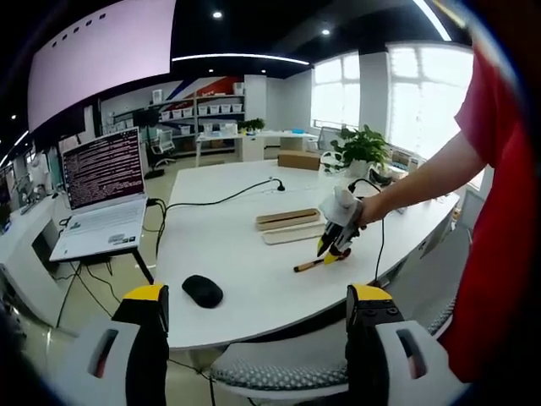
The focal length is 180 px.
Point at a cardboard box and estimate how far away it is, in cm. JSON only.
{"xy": [299, 160], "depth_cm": 117.7}
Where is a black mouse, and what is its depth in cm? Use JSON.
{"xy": [201, 289], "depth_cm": 33.8}
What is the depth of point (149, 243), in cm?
150.7
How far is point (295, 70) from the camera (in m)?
4.034
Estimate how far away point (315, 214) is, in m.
0.648
